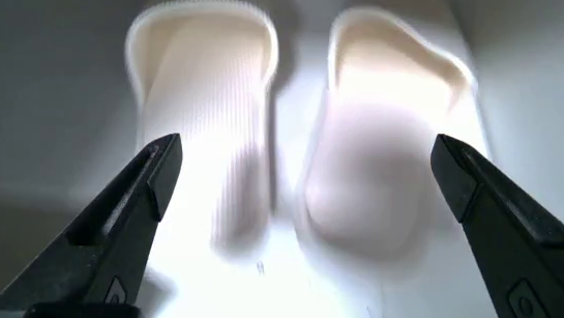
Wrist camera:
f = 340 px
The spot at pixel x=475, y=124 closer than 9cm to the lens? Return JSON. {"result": false}
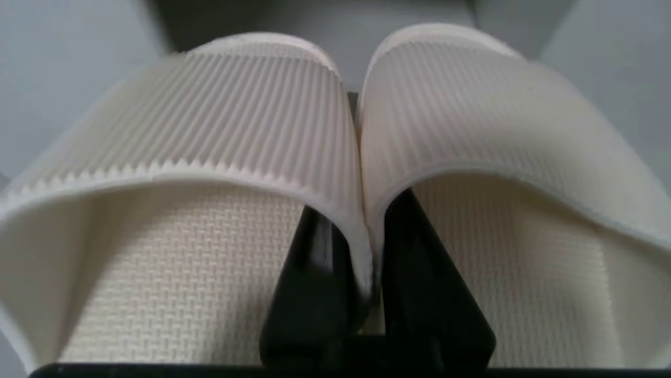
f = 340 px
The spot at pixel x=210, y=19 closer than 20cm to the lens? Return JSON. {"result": false}
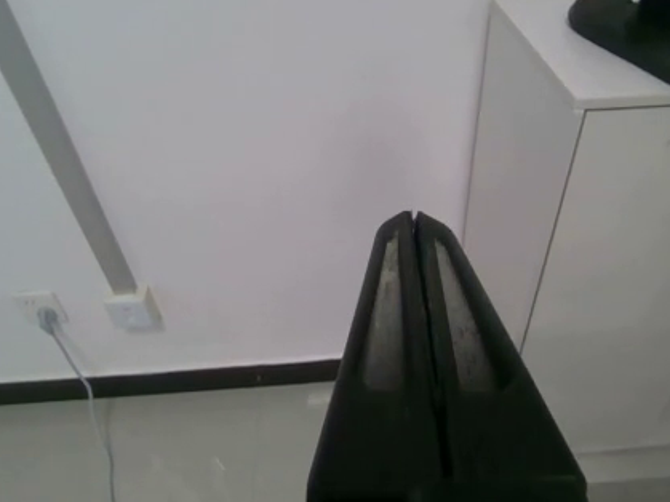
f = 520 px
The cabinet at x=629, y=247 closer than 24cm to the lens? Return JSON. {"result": false}
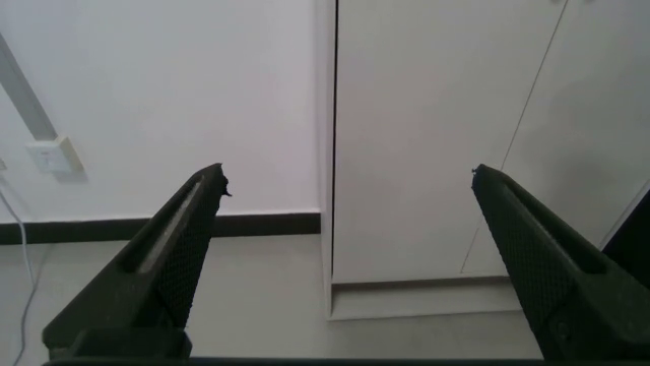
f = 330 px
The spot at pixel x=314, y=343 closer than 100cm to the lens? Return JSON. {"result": true}
